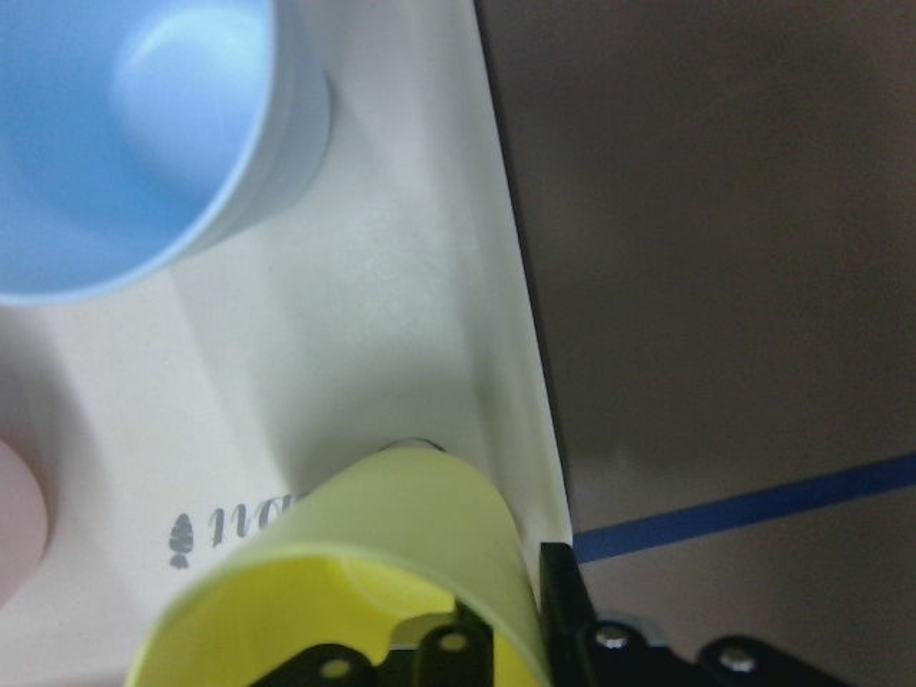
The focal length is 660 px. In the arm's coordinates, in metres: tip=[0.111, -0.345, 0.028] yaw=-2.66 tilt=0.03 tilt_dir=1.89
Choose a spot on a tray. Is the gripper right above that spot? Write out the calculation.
Tray: pixel (358, 358)
Where the gripper would land: (512, 576)
Offset right in the picture ≈ -0.040 m
Offset up in the picture ≈ 0.050 m
Picture right, in the arm's axes = (cos(yaw), sin(yaw)) = (cos(-2.66), sin(-2.66)) = (-0.886, -0.463)
Picture up, in the arm's axes = (-sin(yaw), cos(yaw)) = (0.463, -0.886)
Move = offset right × picture right + offset up × picture up = -0.040 × (-0.886, -0.463) + 0.050 × (0.463, -0.886) = (0.059, -0.026) m
Goal = tip + move = (0.111, -0.345) + (0.059, -0.026) = (0.170, -0.371) m
Length of the move = √(0.059² + (-0.026)²) = 0.064 m
Lined up (within 0.02 m)? 0.064 ≥ 0.02, so no
